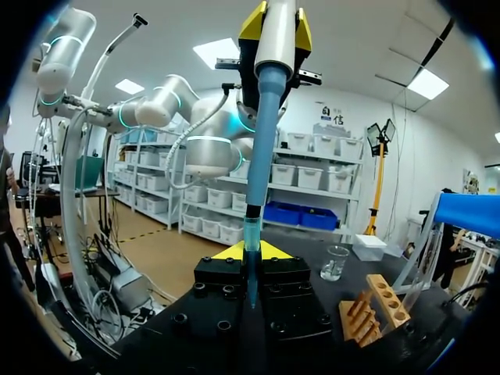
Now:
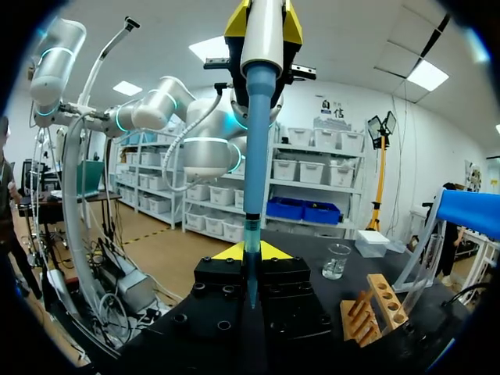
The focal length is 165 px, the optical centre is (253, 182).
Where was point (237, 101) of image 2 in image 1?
[243, 102]
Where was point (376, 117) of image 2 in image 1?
[375, 125]
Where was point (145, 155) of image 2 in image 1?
[144, 154]
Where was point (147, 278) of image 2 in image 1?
[142, 277]
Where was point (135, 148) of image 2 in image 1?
[134, 147]
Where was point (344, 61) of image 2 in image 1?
[345, 68]
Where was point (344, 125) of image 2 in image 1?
[343, 132]
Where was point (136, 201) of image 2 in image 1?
[133, 201]
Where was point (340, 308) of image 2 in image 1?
[339, 308]
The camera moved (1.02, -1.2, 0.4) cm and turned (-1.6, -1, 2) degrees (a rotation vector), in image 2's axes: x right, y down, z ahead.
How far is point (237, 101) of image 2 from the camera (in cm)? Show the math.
In image 1: (243, 102)
Lens distortion: too large to triangulate
Estimated depth ≈ 25.4 cm
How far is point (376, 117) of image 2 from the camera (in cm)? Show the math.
In image 1: (375, 125)
Lens distortion: too large to triangulate
Estimated depth ≈ 146.2 cm
